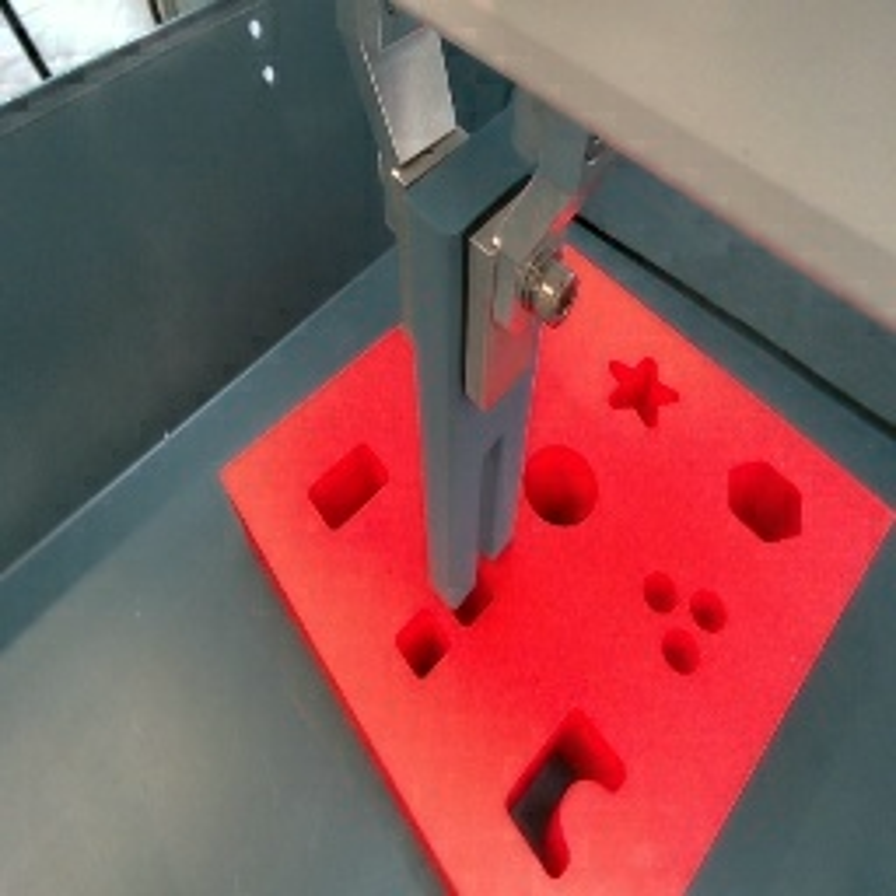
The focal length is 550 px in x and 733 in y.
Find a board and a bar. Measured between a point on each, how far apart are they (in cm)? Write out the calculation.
Board: at (334, 579), depth ≈ 24.0 cm
Bar: at (442, 421), depth ≈ 15.7 cm
Difference across the image ≈ 6.8 cm
Depth difference = 24.0 - 15.7 = 8.3 cm
Total distance = √(difference across the image² + depth difference²) = √(6.8² + 8.3²) = 10.7 cm
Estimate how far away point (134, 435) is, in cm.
32.7
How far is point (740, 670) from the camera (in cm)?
21.8
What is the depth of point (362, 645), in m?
0.226
